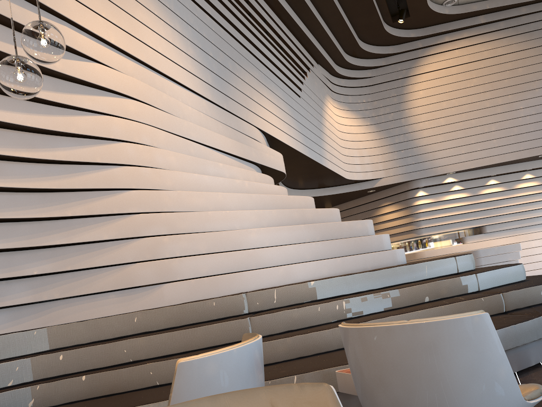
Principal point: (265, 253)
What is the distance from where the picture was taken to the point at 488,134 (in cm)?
1030

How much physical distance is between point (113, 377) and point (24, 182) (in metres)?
1.40

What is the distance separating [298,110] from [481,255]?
18.1 ft

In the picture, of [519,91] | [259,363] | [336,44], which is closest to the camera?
[259,363]

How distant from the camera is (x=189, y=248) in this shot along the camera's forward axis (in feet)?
12.0

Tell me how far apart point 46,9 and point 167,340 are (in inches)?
90.6

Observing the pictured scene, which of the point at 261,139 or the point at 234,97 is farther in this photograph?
the point at 261,139

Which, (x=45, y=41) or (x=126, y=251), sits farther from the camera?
(x=126, y=251)

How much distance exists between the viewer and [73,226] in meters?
3.24

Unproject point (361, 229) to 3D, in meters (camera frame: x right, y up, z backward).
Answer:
(0.99, 0.26, -4.82)

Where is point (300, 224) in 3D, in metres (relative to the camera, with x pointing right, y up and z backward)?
(0.34, 0.29, -4.55)

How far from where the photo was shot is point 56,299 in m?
3.50

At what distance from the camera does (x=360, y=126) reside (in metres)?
10.7

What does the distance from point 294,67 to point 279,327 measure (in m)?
5.83

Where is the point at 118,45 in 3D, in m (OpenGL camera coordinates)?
(-1.11, 1.57, -3.52)

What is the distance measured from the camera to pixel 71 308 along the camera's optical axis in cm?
328

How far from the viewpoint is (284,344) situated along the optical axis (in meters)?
3.35

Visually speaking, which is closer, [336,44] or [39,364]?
[39,364]

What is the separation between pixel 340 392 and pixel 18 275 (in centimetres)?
224

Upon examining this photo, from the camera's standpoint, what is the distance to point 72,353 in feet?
10.5

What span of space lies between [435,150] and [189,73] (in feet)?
24.9

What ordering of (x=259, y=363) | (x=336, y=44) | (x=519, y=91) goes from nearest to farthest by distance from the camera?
(x=259, y=363), (x=336, y=44), (x=519, y=91)

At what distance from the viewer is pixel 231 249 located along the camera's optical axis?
12.7ft
